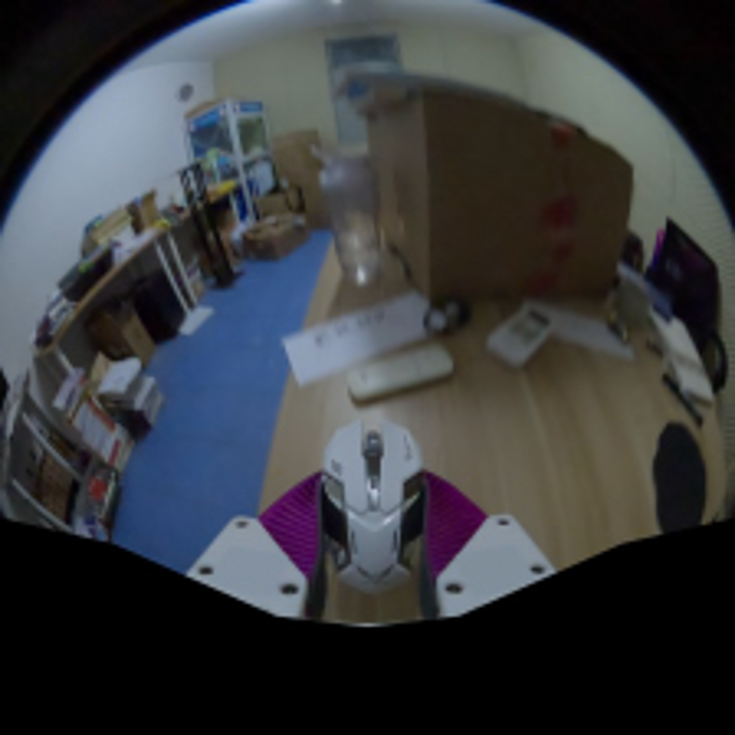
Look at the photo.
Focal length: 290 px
deeper of the point at (293, 277) and the point at (306, 211):
The point at (306, 211).
estimated depth of the point at (267, 244):
2.28 m.
closer to camera (the point at (234, 290) vs the point at (579, 490)):
The point at (579, 490).
the point at (418, 241) camera range:
0.38 m.
the point at (264, 159) depth value:
2.44 m.
straight-line distance the point at (293, 277) to the point at (579, 490):
2.19 m.
